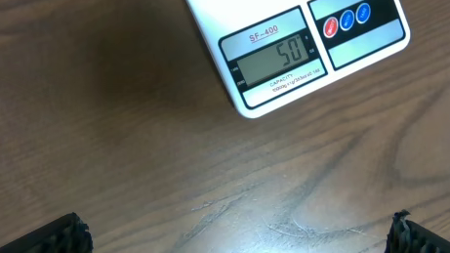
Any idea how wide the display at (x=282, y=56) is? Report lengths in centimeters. 2 cm
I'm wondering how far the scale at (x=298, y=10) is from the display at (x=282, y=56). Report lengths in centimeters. 4 cm
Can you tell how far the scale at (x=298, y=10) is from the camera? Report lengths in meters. 0.23 m
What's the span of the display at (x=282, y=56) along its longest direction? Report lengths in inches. 2 in
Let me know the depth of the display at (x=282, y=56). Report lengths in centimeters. 23 cm
